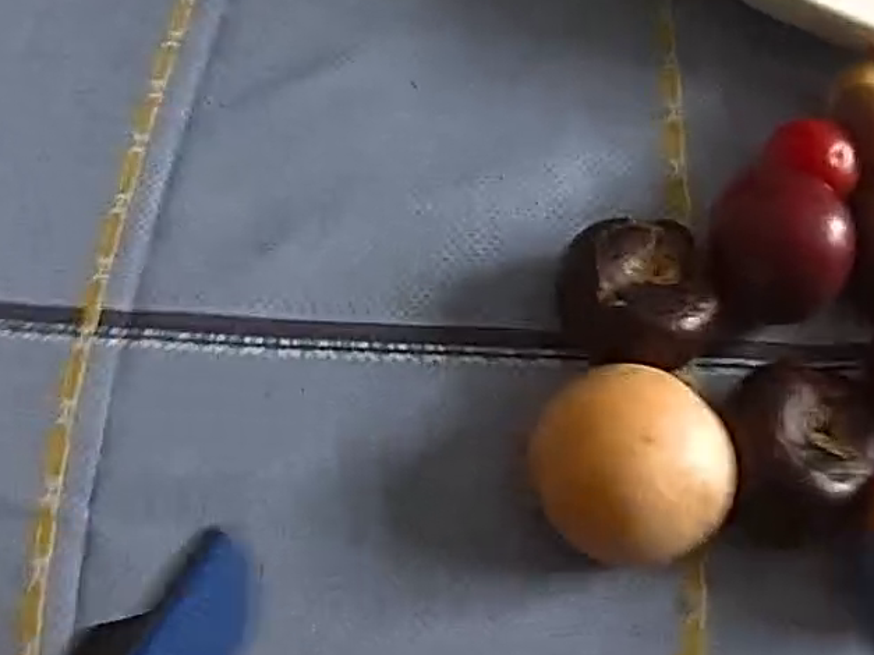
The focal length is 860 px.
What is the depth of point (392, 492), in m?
0.195
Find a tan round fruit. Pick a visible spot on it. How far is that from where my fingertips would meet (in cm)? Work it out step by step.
Where the fingertips would meet: at (552, 537), depth ≈ 13.1 cm
Tan round fruit: at (632, 460), depth ≈ 17.6 cm
Forward = object depth - fingertip depth = 17.6 - 13.1 = 4.5 cm
Right of the fingertips ≈ 1.6 cm
Down from the fingertips ≈ -0.4 cm
Total distance = √(forward² + right² + down²) = √(4.5² + 1.6² + (-0.4)²) = 4.8 cm
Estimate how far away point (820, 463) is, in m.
0.193
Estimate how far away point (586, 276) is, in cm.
20.4
